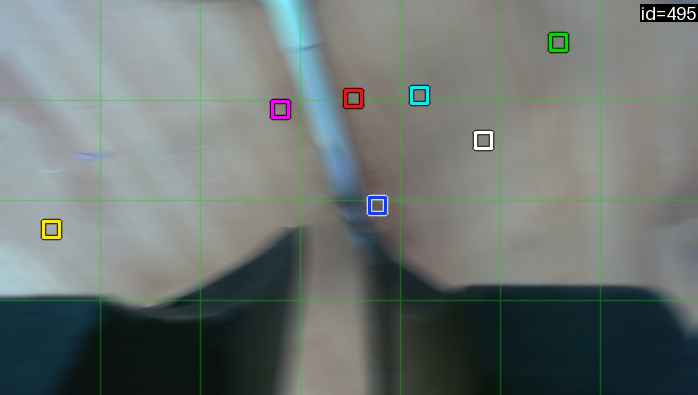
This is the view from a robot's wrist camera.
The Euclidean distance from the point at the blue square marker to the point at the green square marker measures 10 centimeters.
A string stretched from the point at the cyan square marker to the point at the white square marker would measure 4 centimeters.
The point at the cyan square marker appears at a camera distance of 15 centimeters.
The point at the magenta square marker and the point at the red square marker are 3 centimeters apart.
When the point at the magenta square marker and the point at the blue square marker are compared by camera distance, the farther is the point at the blue square marker.
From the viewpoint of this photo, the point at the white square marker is 16 centimeters away.
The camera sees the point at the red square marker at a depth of 14 centimeters.
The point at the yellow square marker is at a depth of 15 centimeters.
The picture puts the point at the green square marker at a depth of 15 centimeters.
